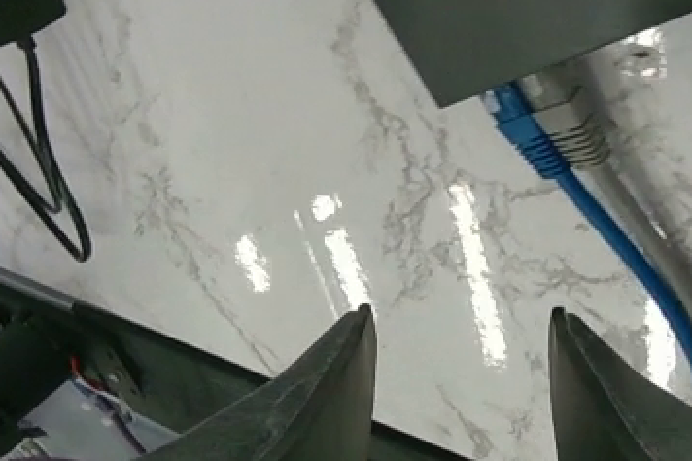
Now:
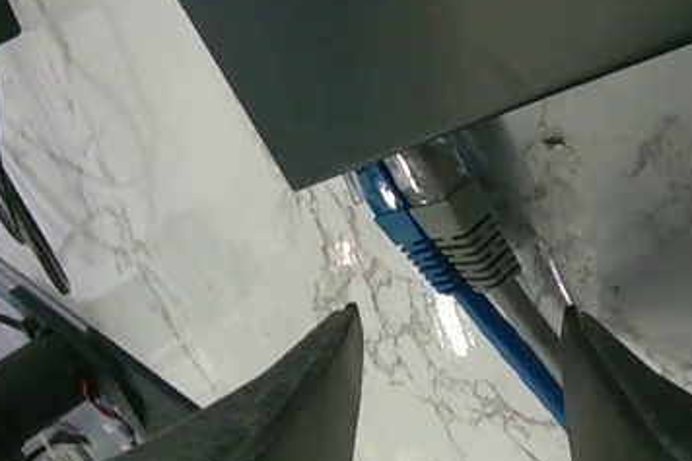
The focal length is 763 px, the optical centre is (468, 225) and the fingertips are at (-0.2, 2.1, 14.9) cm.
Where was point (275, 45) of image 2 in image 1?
out of view
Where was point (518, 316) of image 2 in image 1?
[610, 187]
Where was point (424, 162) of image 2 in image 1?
[551, 76]
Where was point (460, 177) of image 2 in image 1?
[574, 86]
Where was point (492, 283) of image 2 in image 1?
[596, 162]
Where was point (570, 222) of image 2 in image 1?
[649, 113]
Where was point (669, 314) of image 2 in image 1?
out of view
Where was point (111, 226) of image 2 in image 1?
[140, 190]
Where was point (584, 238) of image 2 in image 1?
[659, 123]
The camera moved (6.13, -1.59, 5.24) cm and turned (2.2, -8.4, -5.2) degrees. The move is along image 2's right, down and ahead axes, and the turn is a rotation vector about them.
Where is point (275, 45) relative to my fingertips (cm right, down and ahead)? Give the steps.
Same point in image 1: out of view, so can't triangulate
Depth by eye ≈ 13.3 cm
Right of the camera = (x - centre x) × depth / focal length = (275 - 468) × 13.3 / 763 = -3.4 cm
Down from the camera = (y - centre y) × depth / focal length = (45 - 225) × 13.3 / 763 = -3.1 cm
Offset = (right, down, depth) - fingertips = (-3.4, -3.1, 13.3) - (-0.2, 2.1, 14.9) = (-3.2, -5.2, -1.6) cm
Is that point where the fingertips would close? no
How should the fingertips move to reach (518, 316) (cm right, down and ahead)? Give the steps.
Same point in image 1: (610, 187)
Lens distortion: small
Corrected for the turn = (610, 187) rotated by (-2.2, 8.4, 5.2) degrees = (731, 234)
Shift in x = 731 - 518 = 213 px
Pixels from centre = 731 - 468 = 263 px
Depth = (focal length × move right - pixels from centre × move ahead) / shift = (763 × 6.13 - 263 × 5.24) / 213 = (4677.19 - 1378.12) / 213 = 3299.07 / 213 = 15.5 cm
Right of the camera = (x - centre x) × depth / focal length = (518 - 468) × 15.5 / 763 = 1.0 cm
Down from the camera = (y - centre y) × depth / focal length = (316 - 225) × 15.5 / 763 = 1.8 cm
Offset = (right, down, depth) - fingertips = (1.0, 1.8, 15.5) - (-0.2, 2.1, 14.9) = (1.2, -0.3, 0.6) cm
Is that point where the fingertips would close? maybe
